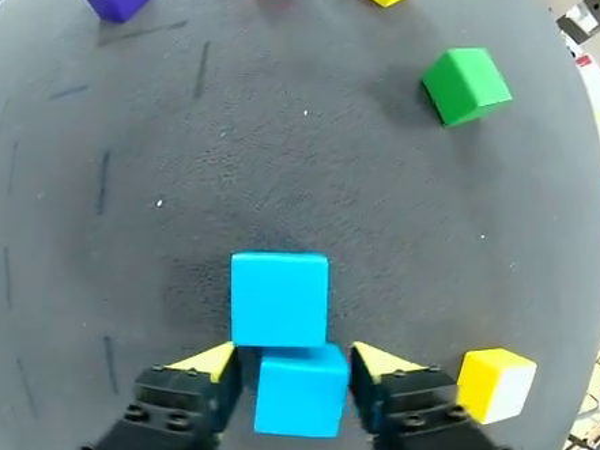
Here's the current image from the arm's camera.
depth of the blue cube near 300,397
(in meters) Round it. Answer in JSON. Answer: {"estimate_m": 0.08}
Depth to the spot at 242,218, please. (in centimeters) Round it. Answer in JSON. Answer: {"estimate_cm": 12}
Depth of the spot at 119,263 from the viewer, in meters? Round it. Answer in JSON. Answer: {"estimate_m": 0.11}
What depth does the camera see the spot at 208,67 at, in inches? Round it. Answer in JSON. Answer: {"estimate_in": 5}
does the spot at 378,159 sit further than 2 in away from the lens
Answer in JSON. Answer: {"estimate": true}
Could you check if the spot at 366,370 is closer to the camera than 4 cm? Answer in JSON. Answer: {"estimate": false}
